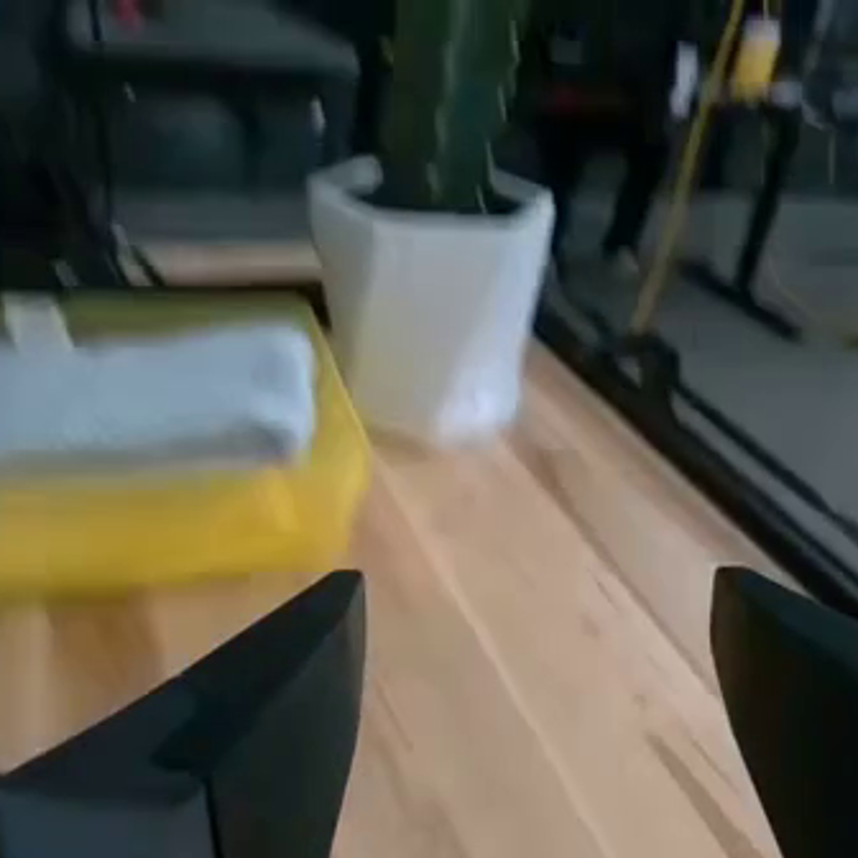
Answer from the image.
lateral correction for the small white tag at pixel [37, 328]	left
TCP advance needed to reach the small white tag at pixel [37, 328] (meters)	0.304
